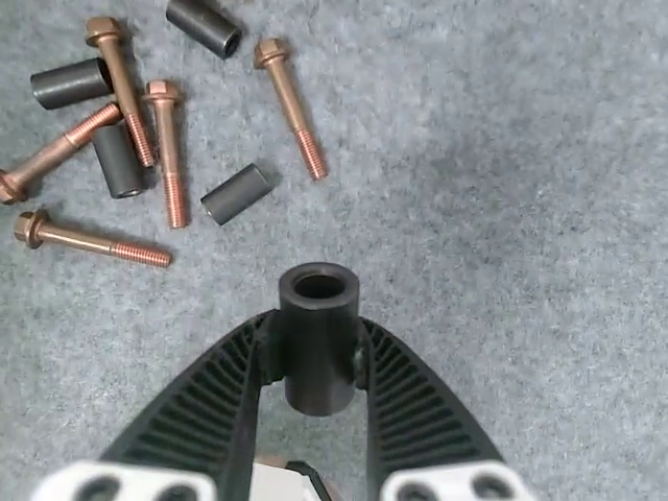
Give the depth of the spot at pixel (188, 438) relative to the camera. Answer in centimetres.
8.6 centimetres
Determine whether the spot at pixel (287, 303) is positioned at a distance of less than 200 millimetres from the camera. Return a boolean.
True
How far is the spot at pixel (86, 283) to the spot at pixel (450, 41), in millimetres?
240 millimetres
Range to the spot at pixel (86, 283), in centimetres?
25.3 centimetres
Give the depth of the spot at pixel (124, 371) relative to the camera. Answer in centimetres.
25.8 centimetres
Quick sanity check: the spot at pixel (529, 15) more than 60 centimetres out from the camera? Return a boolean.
False
